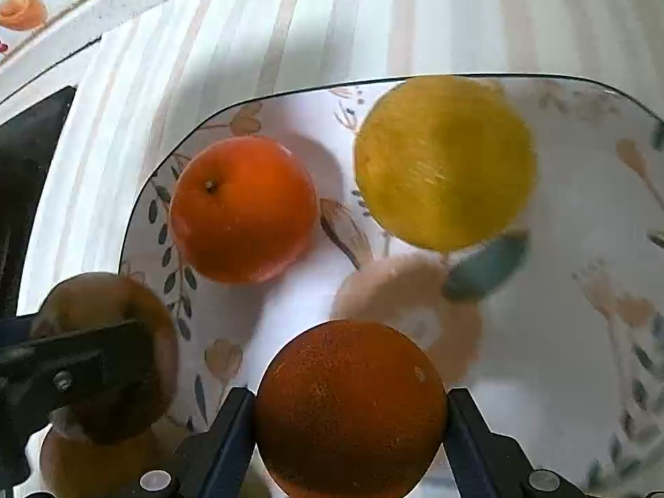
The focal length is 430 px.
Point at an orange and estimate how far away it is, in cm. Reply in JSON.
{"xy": [245, 210], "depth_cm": 15.1}
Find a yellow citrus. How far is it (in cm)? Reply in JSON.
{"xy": [444, 154], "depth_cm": 11.6}
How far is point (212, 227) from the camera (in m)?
0.152
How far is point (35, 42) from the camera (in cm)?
30.7
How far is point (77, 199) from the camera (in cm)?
27.0
